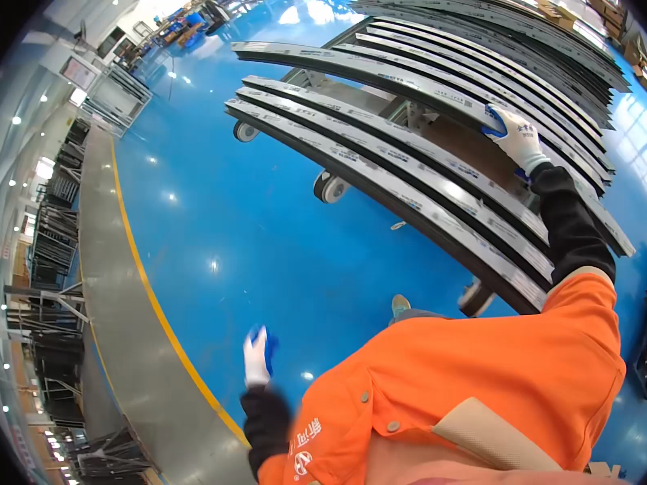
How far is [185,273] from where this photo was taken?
207.1 cm

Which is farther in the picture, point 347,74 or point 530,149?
point 347,74

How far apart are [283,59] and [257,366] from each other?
2.356 ft

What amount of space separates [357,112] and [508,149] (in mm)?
403

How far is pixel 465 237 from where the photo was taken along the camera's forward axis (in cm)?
44.4

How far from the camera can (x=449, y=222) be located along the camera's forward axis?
0.46 m

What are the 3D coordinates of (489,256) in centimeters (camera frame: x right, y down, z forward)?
(33.5, 2.4, 41.8)

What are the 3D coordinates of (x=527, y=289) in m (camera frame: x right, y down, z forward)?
(0.410, 0.090, 0.367)

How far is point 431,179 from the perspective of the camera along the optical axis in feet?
1.62

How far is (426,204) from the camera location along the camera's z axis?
486 mm

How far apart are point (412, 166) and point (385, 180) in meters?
0.07

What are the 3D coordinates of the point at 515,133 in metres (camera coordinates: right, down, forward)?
(0.331, -0.197, 0.303)

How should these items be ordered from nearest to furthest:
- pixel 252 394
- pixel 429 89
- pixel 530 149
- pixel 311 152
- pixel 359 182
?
pixel 530 149, pixel 429 89, pixel 252 394, pixel 359 182, pixel 311 152

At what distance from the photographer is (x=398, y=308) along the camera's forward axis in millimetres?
1232

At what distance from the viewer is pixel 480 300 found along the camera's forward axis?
457 mm

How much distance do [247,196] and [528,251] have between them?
6.192ft

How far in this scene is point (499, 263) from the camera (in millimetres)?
406

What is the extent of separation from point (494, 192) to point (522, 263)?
164mm

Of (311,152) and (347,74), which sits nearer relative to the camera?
(347,74)

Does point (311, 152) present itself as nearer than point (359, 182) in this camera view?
No

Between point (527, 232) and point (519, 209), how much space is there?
0.181ft

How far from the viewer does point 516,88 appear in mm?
458

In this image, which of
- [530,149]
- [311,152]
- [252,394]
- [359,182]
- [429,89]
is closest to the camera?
[530,149]
